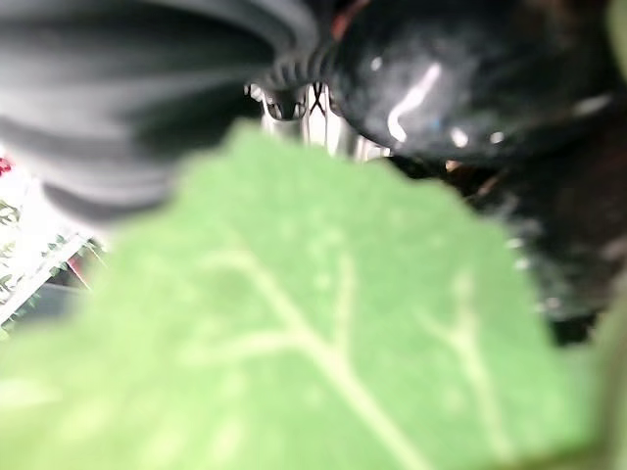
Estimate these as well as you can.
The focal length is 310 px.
Camera-to-spot at pixel (383, 344) range? Roughly is fine.
The camera sees the spot at pixel (383, 344) at a depth of 2 inches.
Camera-to-spot at pixel (504, 225) range? Roughly is fine.
The camera sees the spot at pixel (504, 225) at a depth of 2 inches.
Camera-to-spot at pixel (99, 450) range? Roughly is fine.
The camera sees the spot at pixel (99, 450) at a depth of 2 inches.
Camera-to-spot at pixel (47, 69) range? Roughly is fine.
The camera sees the spot at pixel (47, 69) at a depth of 2 inches.
Camera-to-spot at pixel (114, 340) range? Roughly is fine.
The camera sees the spot at pixel (114, 340) at a depth of 2 inches.
